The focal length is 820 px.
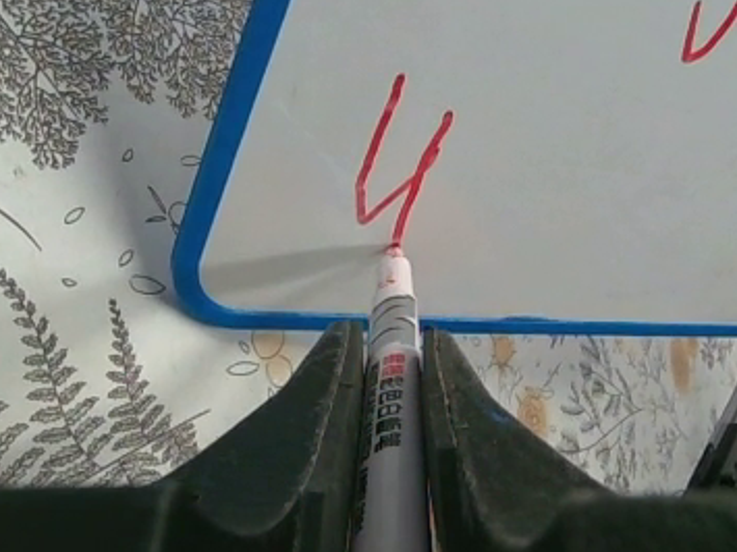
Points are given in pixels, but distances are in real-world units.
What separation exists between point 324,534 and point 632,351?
1.323 feet

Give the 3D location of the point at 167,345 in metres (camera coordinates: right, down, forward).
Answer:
(-0.047, 0.016, 0.192)

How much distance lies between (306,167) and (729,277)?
0.580ft

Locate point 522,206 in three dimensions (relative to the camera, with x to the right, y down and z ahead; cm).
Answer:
(4.1, -1.8, 21.3)

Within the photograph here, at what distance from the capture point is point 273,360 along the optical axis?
220 millimetres

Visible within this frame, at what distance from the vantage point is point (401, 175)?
0.189m

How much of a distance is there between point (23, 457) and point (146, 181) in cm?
6.8

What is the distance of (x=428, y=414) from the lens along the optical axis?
102 millimetres

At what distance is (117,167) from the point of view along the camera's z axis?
0.187 m

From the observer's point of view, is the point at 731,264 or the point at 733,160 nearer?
the point at 733,160

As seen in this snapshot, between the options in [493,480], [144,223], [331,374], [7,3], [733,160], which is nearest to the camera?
[493,480]

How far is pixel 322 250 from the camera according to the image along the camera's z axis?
0.194m

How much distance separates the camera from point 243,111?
0.161m

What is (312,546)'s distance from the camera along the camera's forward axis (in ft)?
0.212

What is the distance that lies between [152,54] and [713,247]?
18.4 cm

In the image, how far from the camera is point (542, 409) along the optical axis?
0.346 meters

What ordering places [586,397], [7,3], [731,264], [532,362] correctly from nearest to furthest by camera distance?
[7,3] → [731,264] → [532,362] → [586,397]

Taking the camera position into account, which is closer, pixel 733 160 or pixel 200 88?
pixel 200 88

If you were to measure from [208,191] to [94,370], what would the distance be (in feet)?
0.149

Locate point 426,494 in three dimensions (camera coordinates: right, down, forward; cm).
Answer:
(0.7, 2.7, 10.1)

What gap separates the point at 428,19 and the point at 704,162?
0.365ft

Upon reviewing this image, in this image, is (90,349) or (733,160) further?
(733,160)

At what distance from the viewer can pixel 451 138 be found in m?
0.187
